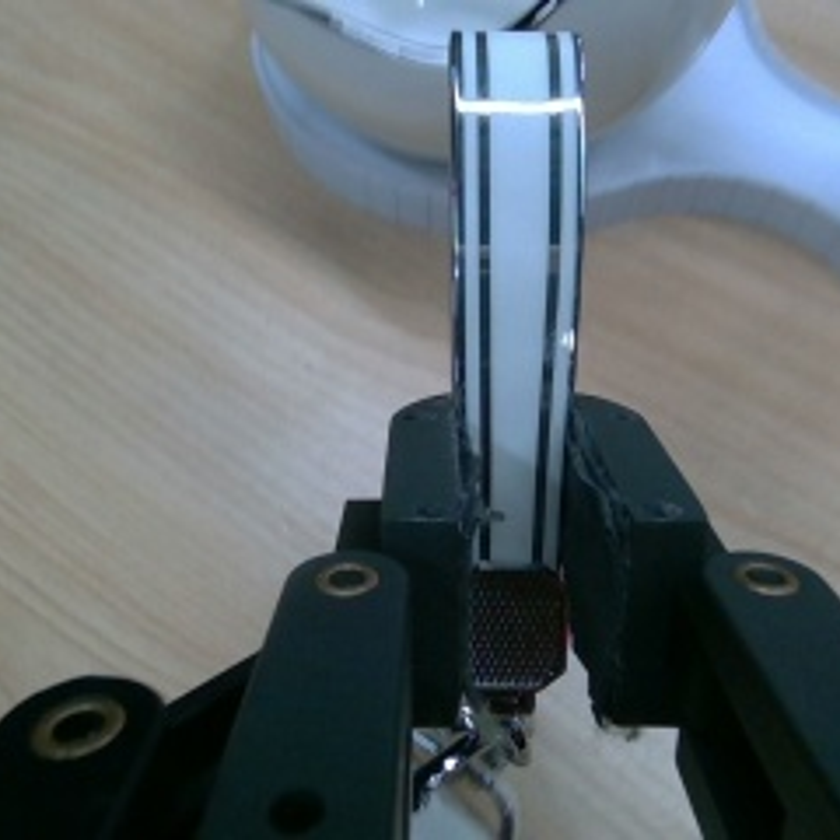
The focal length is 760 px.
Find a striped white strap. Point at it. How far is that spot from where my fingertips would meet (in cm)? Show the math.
Where the fingertips would meet: pixel (510, 463), depth: about 11.2 cm
Striped white strap: pixel (516, 68), depth: about 8.4 cm
Ahead = object depth - fingertip depth = 8.4 - 11.2 = -2.8 cm
Right of the fingertips: about -0.1 cm
Down from the fingertips: about -4.5 cm
Straight-line distance = sqrt(ahead^2 + right^2 + down^2) = sqrt((-2.8)^2 + (-0.1)^2 + (-4.5)^2) = 5.3 cm
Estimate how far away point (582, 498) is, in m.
0.088
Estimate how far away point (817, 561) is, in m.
0.177
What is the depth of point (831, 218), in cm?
21.2
